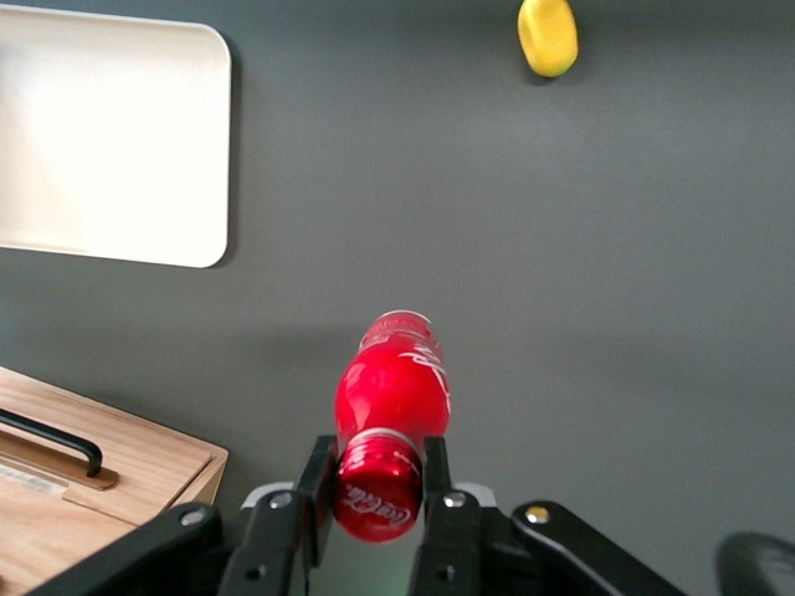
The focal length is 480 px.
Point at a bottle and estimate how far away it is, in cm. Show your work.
Position in the image: (393, 394)
Edge pixels: (337, 425), (445, 427)
Span in the image = √((445 - 337)² + (427 - 425)²) = 108 px
Real span ≈ 4.2 cm
Depth = focal length × real span / span in the image = 480 × 4.2 / 108 = 18.7 cm
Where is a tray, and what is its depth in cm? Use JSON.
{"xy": [114, 102], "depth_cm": 53.1}
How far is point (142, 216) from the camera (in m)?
0.554
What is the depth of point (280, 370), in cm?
58.7
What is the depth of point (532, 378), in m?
0.582
